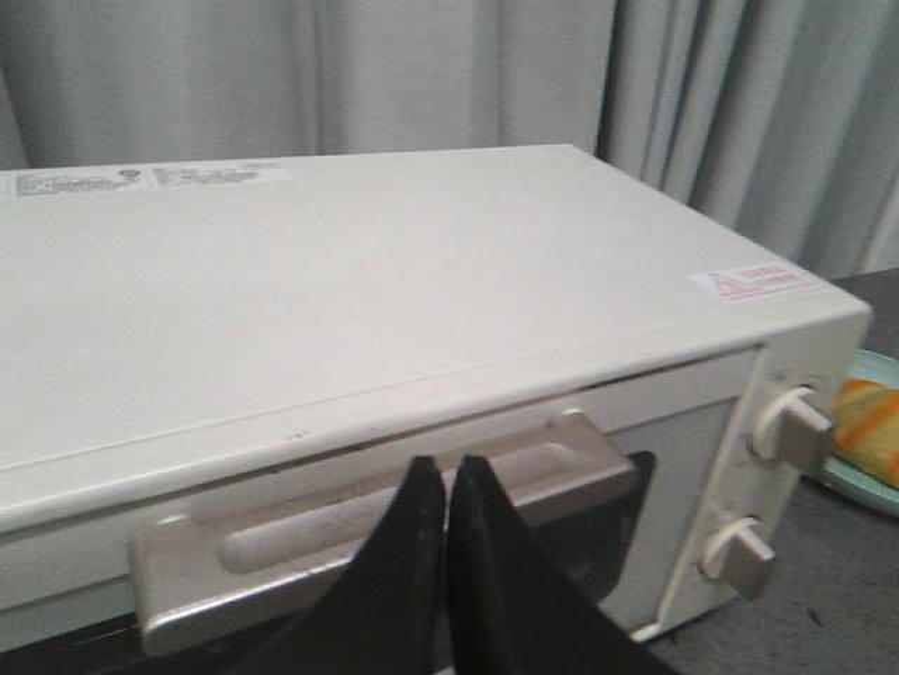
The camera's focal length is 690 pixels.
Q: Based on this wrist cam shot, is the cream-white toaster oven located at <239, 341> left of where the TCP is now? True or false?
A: True
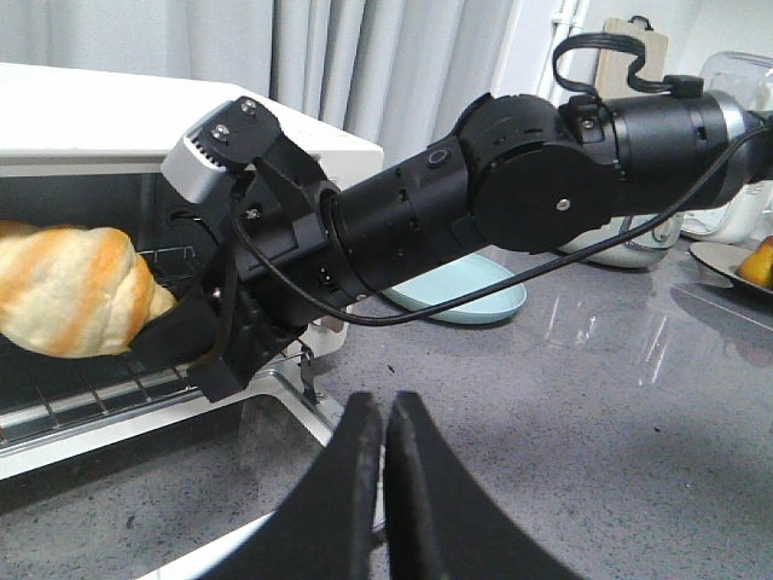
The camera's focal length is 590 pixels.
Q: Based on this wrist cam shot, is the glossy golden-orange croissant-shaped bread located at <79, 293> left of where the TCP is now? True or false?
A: True
